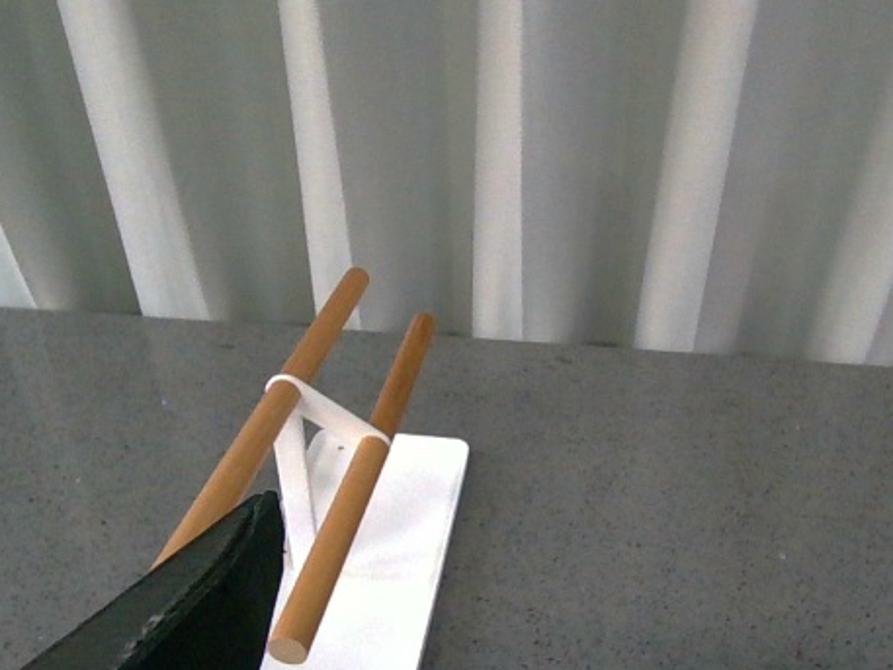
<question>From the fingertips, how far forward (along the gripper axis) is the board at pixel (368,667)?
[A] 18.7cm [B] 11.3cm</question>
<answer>A</answer>
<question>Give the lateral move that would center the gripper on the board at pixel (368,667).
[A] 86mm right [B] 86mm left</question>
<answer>B</answer>
